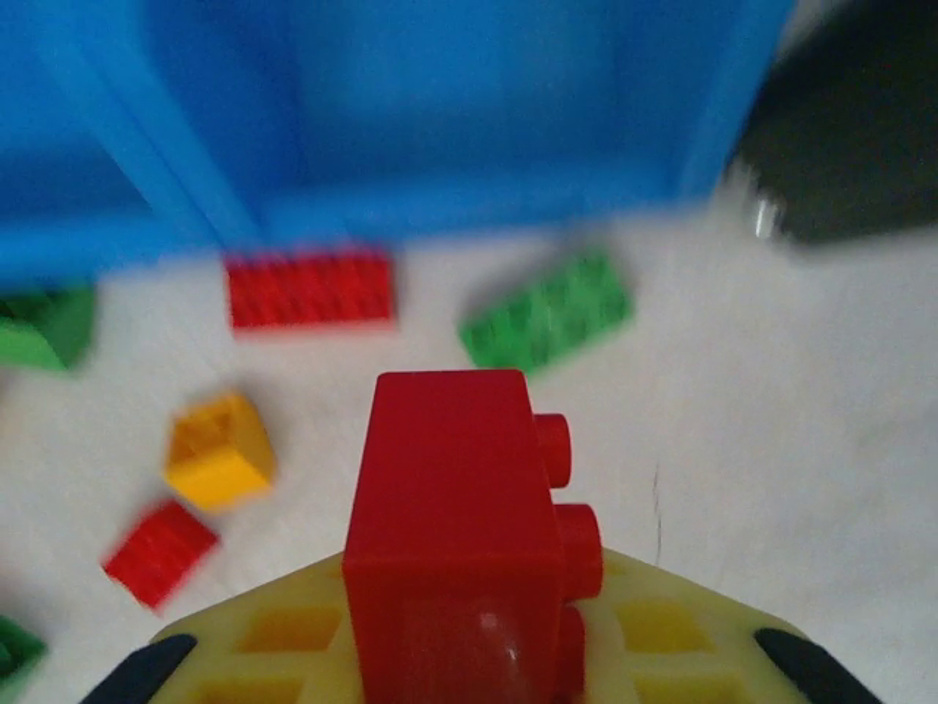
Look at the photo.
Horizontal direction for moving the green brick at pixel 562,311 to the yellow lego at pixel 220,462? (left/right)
Left
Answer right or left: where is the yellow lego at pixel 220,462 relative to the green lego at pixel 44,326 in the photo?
Right
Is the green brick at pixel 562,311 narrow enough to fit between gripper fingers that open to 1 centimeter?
No
